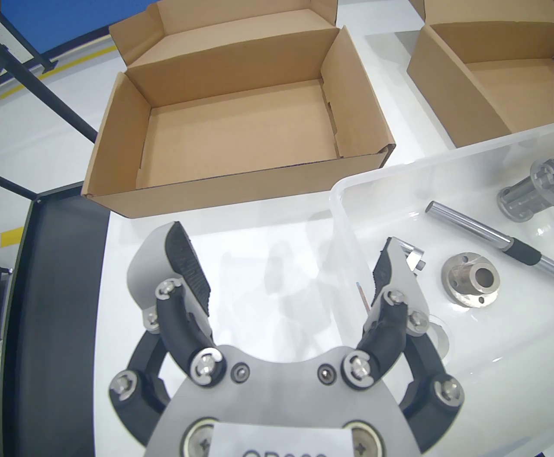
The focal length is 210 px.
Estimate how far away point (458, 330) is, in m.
0.194
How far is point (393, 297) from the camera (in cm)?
8.0
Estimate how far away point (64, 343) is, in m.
0.379
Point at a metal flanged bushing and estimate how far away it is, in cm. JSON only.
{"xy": [470, 278], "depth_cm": 18.1}
